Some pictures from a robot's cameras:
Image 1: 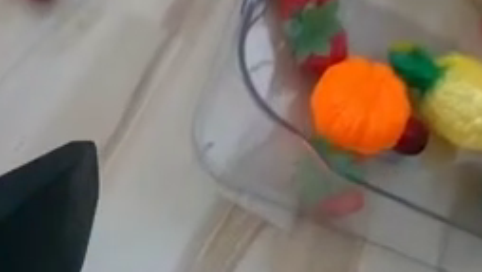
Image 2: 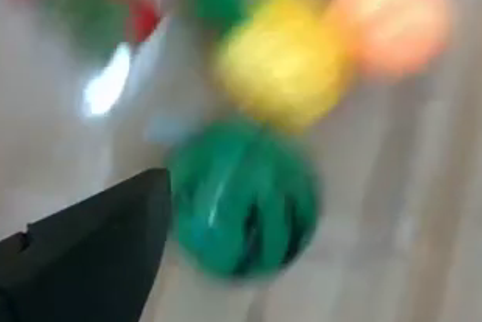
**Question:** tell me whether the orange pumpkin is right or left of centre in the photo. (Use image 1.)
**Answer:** right

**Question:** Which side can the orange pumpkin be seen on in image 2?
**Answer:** right

